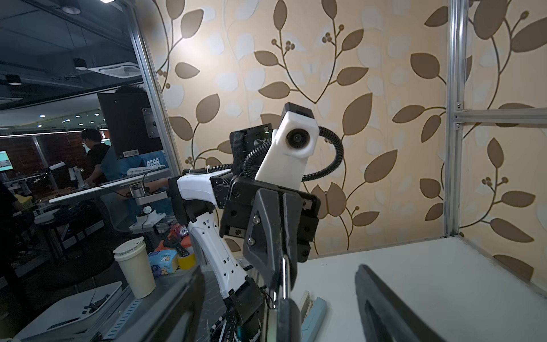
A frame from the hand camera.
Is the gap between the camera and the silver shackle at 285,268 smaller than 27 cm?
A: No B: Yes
B

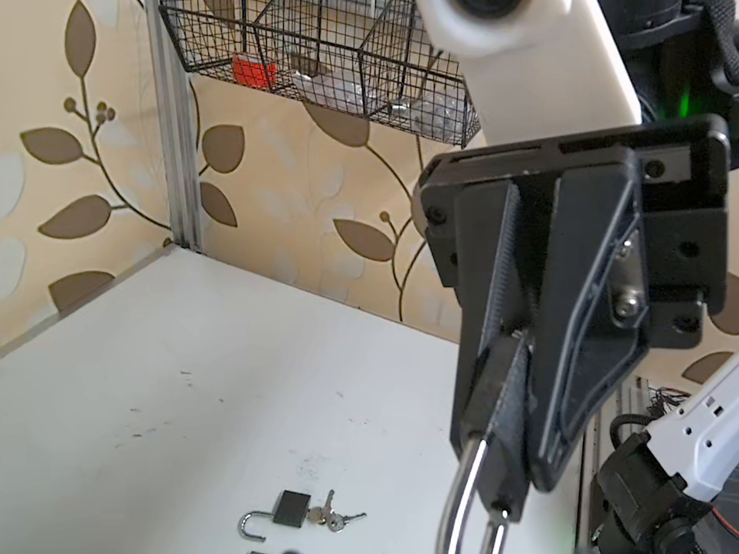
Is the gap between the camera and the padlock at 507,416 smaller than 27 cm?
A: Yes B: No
A

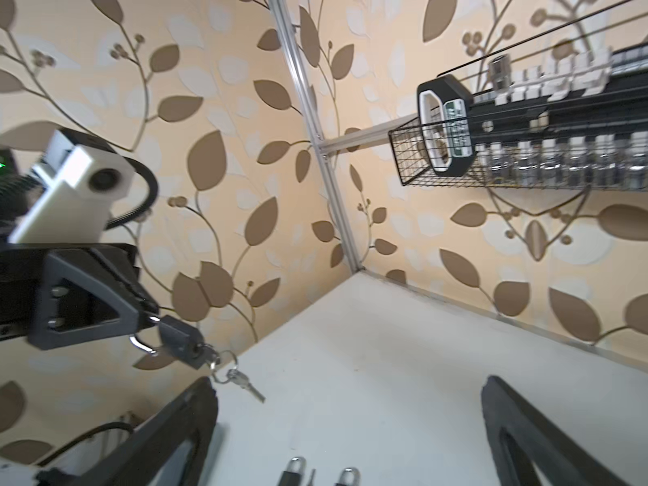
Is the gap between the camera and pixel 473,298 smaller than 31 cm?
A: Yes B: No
B

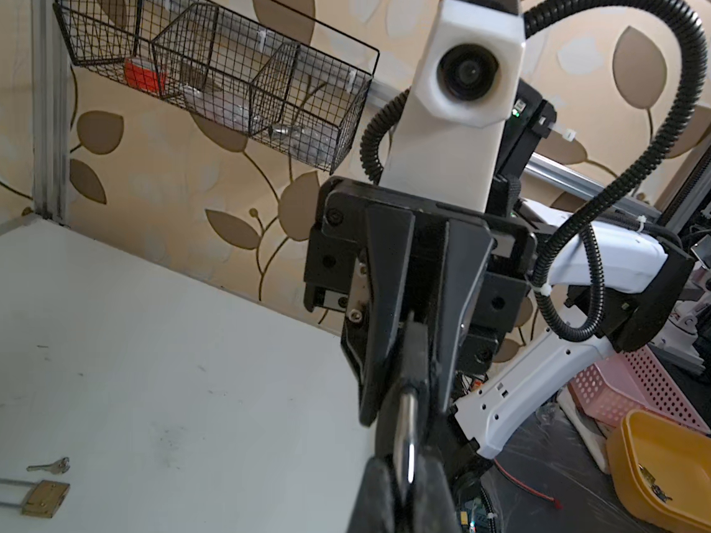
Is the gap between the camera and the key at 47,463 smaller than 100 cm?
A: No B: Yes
B

